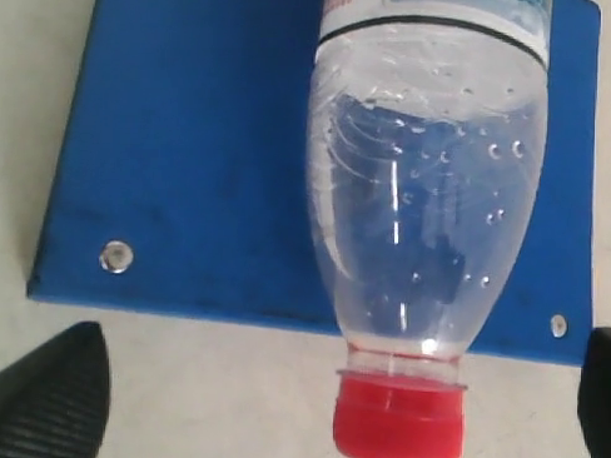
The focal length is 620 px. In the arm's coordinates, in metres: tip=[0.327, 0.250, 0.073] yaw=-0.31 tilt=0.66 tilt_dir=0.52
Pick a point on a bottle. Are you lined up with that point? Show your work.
Bottle: pixel (428, 118)
Spot straight below the gripper: (248, 333)
Error right in the picture ≈ 0.024 m
Error up in the picture ≈ 0.055 m
Picture right, in the arm's axes = (cos(yaw), sin(yaw)) = (cos(-0.31), sin(-0.31)) = (0.952, -0.305)
Picture up, in the arm's axes = (-sin(yaw), cos(yaw)) = (0.305, 0.952)
Move = error right × picture right + error up × picture up = 0.024 × (0.952, -0.305) + 0.055 × (0.305, 0.952) = (0.040, 0.045) m
Target = tip + move = (0.327, 0.250) + (0.040, 0.045) = (0.367, 0.295) m
Length of the move = √(0.040² + 0.045²) = 0.060 m
Lined up (within 0.02 m)? 0.060 ≥ 0.02, so no
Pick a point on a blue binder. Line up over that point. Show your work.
Blue binder: pixel (180, 165)
Spot straight below the gripper: (248, 333)
Error right in the picture ≈ -0.021 m
Error up in the picture ≈ 0.047 m
Picture right, in the arm's axes = (cos(yaw), sin(yaw)) = (cos(-0.31), sin(-0.31)) = (0.952, -0.305)
Picture up, in the arm's axes = (-sin(yaw), cos(yaw)) = (0.305, 0.952)
Move = error right × picture right + error up × picture up = -0.021 × (0.952, -0.305) + 0.047 × (0.305, 0.952) = (-0.006, 0.051) m
Target = tip + move = (0.327, 0.250) + (-0.006, 0.051) = (0.321, 0.301) m
Length of the move = √((-0.006)² + 0.051²) = 0.051 m
Lined up already (within 0.02 m)? 0.051 ≥ 0.02, so no
